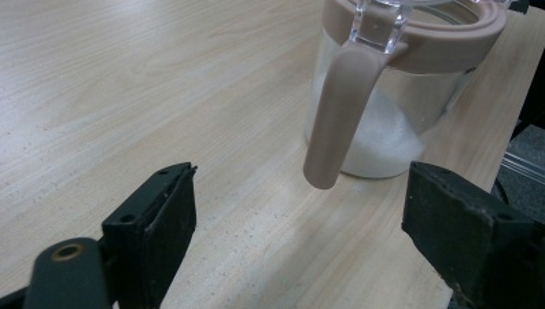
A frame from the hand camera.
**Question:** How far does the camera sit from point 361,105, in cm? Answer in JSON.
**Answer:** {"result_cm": 11.2}

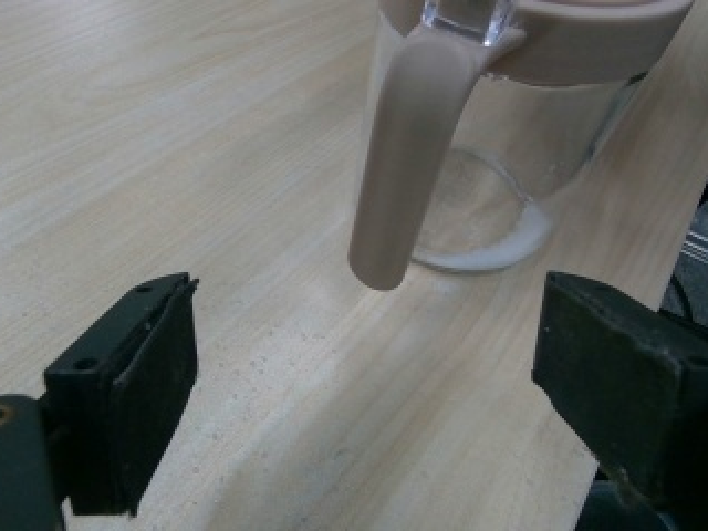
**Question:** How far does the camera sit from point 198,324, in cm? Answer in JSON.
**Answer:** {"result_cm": 15.2}

